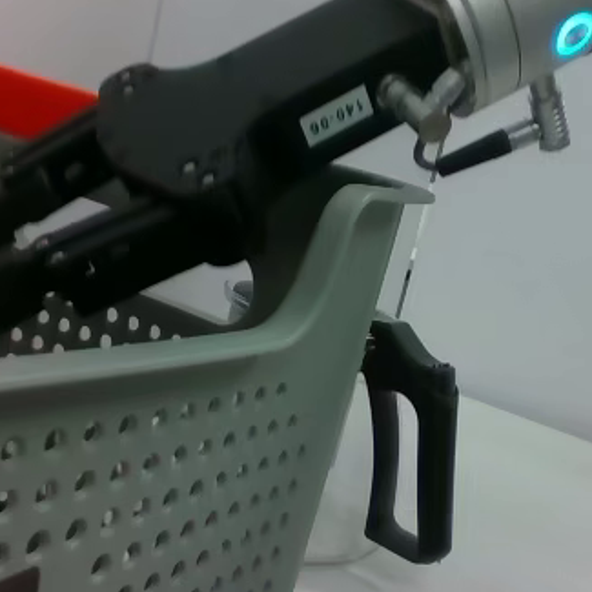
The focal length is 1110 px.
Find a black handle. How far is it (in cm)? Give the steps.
Position in the image: (396, 365)
Endpoints: (409, 324), (414, 561)
Span in the image = √((414 − 409)² + (561 − 324)²) = 237 px
Physical span ≈ 10.6 cm
Distance = focal length × physical span / span in the image = 1110 × 10.6 / 237 = 49.6 cm
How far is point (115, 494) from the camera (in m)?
0.225
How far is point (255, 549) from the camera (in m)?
0.290
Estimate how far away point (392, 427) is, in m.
0.506
